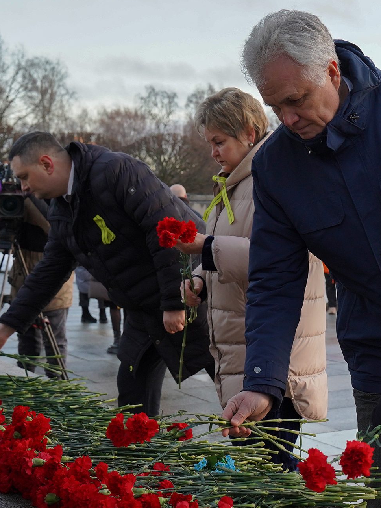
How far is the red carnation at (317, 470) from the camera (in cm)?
182.4
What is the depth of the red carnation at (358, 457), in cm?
185.4
